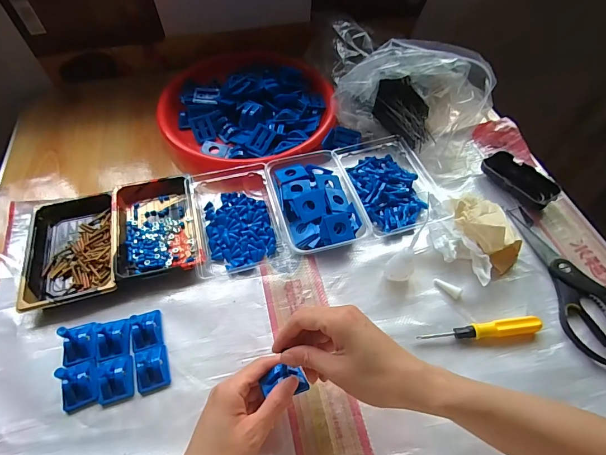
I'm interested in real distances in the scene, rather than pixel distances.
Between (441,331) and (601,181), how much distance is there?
4.625 feet

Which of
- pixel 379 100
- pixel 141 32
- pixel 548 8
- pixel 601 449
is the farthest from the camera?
pixel 548 8

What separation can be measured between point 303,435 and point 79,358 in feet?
0.86

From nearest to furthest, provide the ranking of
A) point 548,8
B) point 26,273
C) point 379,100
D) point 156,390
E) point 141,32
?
point 156,390 < point 26,273 < point 379,100 < point 141,32 < point 548,8

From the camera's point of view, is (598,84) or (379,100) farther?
(598,84)

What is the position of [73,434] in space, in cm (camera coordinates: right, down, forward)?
(-23.1, 20.8, 36.0)

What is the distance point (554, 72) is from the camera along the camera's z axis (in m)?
1.28

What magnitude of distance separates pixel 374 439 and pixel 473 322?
176mm

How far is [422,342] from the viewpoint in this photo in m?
0.41

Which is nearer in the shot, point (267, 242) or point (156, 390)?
point (156, 390)

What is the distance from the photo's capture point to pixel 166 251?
0.48m

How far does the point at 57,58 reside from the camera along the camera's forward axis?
0.68 metres

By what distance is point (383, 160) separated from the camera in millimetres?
576

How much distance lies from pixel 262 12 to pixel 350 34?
0.726 feet

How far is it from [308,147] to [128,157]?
305mm

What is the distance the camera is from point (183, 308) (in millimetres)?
435

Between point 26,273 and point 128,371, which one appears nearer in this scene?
point 128,371

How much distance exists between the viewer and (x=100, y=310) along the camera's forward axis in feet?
1.44

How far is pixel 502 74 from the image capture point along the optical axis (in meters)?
1.41

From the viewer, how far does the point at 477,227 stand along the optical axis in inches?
17.80

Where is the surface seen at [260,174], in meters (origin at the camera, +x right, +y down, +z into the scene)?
(-0.063, -0.079, 0.534)

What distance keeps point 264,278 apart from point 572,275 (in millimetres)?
395

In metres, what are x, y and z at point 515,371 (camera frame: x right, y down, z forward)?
(0.239, 0.162, 0.397)
